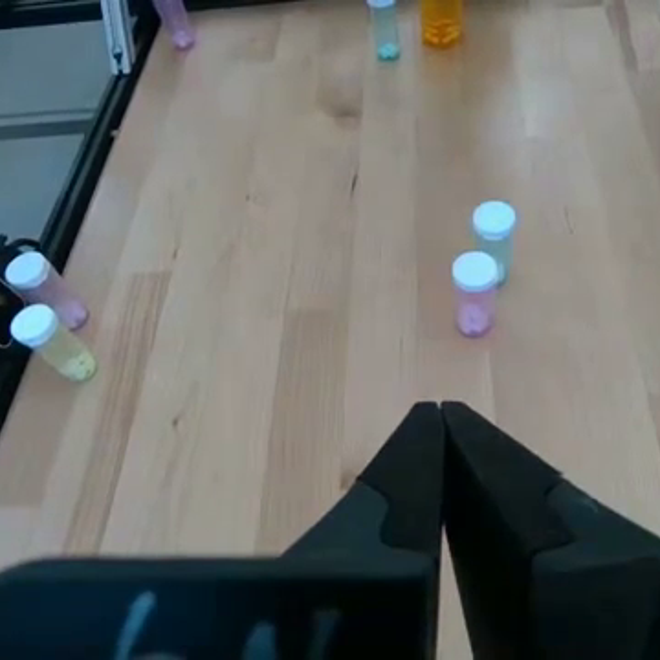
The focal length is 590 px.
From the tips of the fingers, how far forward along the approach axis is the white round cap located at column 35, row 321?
24.7 cm
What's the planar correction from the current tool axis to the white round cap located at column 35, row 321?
23.3 cm to the left, 7.3 cm down
